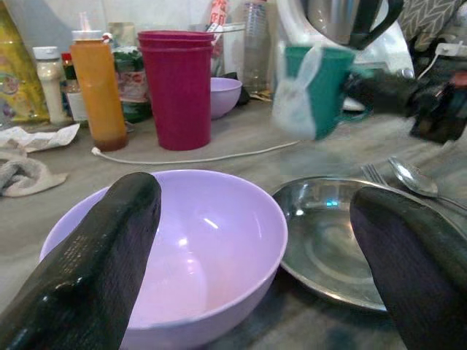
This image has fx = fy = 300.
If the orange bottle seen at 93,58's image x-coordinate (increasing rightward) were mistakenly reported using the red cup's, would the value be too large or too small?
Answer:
too large
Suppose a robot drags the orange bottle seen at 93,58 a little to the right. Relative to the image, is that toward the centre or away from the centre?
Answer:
toward the centre
